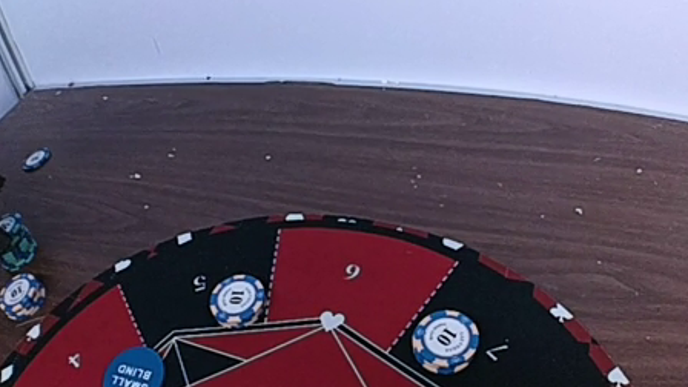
Input: Can you estimate how wide the chip at <446, 337> actually is?
Output: The breadth of the chip at <446, 337> is about 4.1 cm.
Input: From where this photo was taken, how far away is the chip at <446, 337>?
Output: Judging by eye, the chip at <446, 337> is 31.8 cm from the camera.
Input: Find the depth of the blue button at <135, 375>.
Output: The camera is separated from the blue button at <135, 375> by 31.5 cm.
